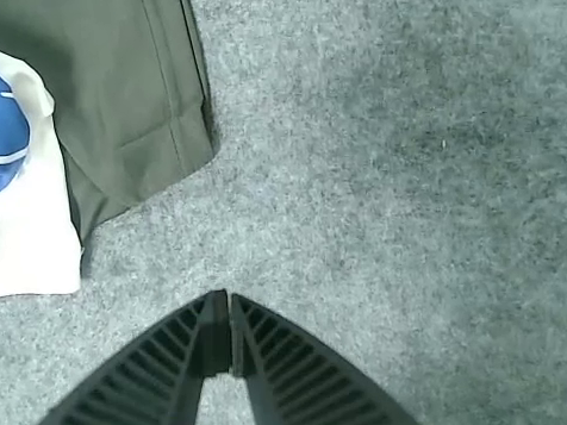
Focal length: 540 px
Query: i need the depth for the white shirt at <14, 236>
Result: 22.0 centimeters
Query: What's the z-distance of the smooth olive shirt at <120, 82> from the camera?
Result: 22.0 centimeters
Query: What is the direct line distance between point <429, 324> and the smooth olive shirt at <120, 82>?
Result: 16.8 centimeters
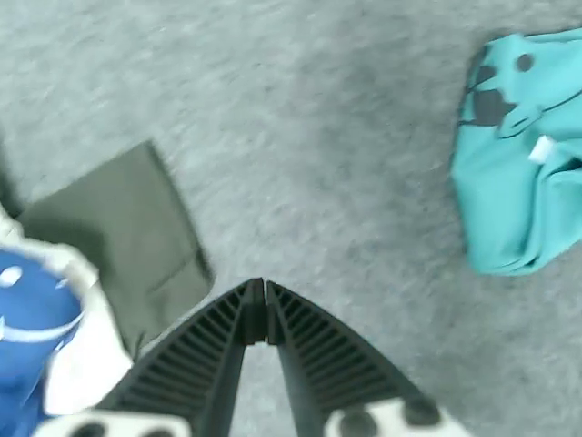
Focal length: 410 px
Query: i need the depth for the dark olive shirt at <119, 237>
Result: 25.8 centimeters
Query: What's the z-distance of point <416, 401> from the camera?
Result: 7.8 centimeters
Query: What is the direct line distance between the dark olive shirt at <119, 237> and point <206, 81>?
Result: 10.9 centimeters
